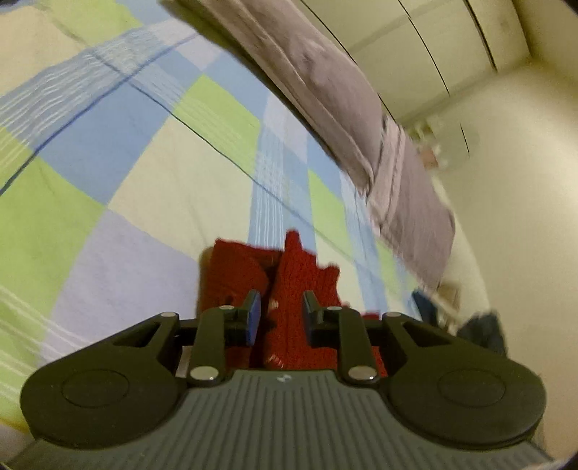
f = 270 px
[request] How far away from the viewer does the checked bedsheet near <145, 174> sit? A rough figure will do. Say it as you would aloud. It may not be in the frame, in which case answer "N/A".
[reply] two hundred eighteen millimetres
